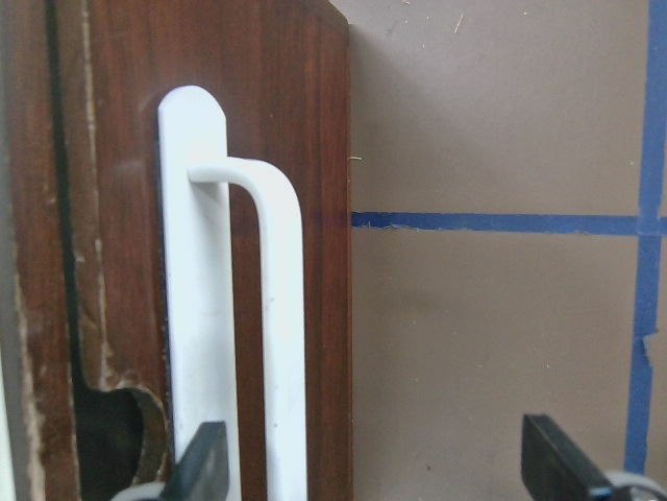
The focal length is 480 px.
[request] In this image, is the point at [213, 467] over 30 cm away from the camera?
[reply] no
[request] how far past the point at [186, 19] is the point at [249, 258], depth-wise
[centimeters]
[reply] 3.6 cm
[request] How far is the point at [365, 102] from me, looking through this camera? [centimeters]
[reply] 29.0 cm
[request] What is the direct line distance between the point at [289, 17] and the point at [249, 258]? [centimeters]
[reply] 10.8 cm
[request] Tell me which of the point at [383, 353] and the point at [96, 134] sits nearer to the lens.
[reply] the point at [96, 134]
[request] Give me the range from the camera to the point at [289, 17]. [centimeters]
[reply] 20.8 cm
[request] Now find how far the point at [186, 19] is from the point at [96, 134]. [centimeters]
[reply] 5.1 cm
